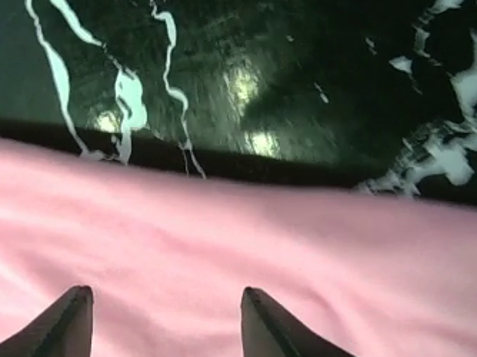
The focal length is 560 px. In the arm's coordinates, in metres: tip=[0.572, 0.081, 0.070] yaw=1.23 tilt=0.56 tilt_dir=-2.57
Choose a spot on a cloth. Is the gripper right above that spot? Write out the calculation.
Cloth: at (207, 247)
Going straight down, the gripper lands at: (229, 217)
Offset right in the picture ~ -0.010 m
Offset up in the picture ~ -0.017 m
Picture right, in the arm's axes = (cos(yaw), sin(yaw)) = (cos(1.23), sin(1.23)) = (0.334, 0.942)
Picture up, in the arm's axes = (-sin(yaw), cos(yaw)) = (-0.942, 0.334)
Move = offset right * picture right + offset up * picture up = -0.010 * (0.334, 0.942) + (-0.017) * (-0.942, 0.334) = (0.013, -0.015) m
Target = tip + move = (0.572, 0.081) + (0.013, -0.015) = (0.585, 0.066) m
Distance to move = sqrt(0.013**2 + (-0.015)**2) = 0.01985 m
Lined up (within 0.02 m)? 0.01985 < 0.02, so yes
